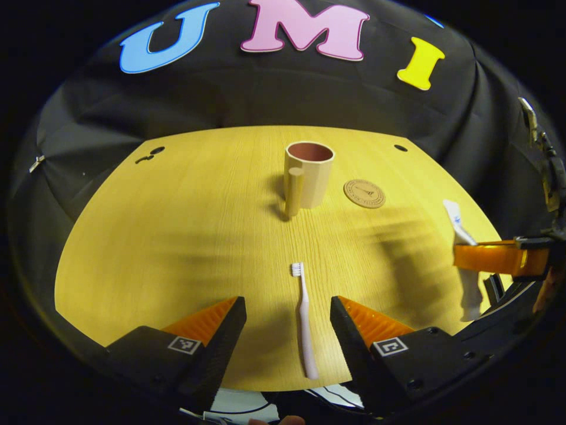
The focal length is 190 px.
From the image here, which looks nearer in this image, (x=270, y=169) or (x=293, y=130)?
(x=270, y=169)

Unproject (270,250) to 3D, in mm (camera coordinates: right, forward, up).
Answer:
(-18, 256, -60)

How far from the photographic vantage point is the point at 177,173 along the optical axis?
0.378 metres

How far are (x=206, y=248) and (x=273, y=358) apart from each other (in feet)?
0.625

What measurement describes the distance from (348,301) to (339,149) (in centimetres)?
46.2

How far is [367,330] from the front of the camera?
0.082 meters

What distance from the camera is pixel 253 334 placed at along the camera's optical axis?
17.3cm

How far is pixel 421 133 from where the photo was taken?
0.578 m

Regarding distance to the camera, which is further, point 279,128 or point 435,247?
point 279,128

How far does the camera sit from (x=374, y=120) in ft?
1.839

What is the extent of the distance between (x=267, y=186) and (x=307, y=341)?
0.294 meters

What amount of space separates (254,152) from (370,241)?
349 millimetres

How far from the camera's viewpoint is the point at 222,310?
111mm

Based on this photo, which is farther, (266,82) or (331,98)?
(331,98)

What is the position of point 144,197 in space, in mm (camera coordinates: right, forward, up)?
(-297, 323, 39)

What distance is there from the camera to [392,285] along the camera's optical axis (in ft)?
0.707

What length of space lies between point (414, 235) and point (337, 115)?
20.05 inches

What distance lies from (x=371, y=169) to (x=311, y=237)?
0.279 metres

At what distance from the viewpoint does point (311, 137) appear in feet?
1.713

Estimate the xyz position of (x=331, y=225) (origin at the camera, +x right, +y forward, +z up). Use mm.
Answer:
(76, 292, -24)

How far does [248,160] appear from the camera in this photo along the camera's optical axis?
0.417 metres

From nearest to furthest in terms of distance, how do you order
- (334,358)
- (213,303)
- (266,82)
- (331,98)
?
(334,358) → (213,303) → (266,82) → (331,98)

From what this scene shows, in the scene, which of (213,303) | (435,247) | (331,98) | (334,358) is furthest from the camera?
(331,98)
